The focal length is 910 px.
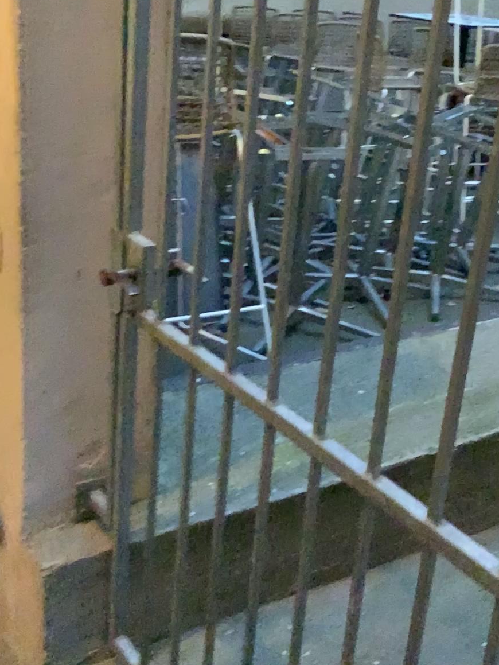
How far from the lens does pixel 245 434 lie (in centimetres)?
240

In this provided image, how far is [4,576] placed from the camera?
220 cm

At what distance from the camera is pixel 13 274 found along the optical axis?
1.87 meters

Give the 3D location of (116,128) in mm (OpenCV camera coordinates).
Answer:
(-277, -426, 1901)

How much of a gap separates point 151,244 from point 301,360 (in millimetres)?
1350

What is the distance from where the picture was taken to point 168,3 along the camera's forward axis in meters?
1.69

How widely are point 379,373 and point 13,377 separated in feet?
3.42

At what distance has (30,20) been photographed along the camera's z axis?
1685mm

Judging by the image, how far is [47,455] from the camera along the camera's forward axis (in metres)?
2.05

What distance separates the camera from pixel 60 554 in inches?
83.7

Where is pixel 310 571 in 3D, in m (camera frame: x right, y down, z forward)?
(0.15, 0.59, 2.28)

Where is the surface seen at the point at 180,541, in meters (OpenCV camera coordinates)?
(-0.16, 0.51, 2.24)

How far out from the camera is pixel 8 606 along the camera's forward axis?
222 centimetres

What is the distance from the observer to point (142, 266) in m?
1.87
